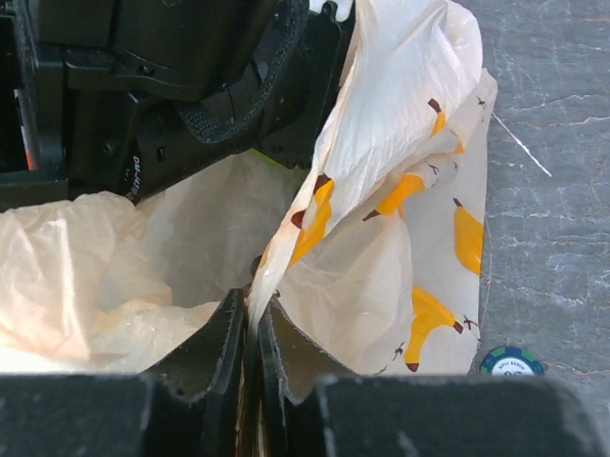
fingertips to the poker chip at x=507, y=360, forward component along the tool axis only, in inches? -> The poker chip at x=507, y=360: 1.7 in.
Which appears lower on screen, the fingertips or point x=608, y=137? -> The fingertips are lower in the photo.
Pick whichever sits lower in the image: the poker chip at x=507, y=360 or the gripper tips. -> In the image, the poker chip at x=507, y=360 appears lower than the gripper tips.
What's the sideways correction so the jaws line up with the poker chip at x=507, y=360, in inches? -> It comes to 6.6 in to the right.
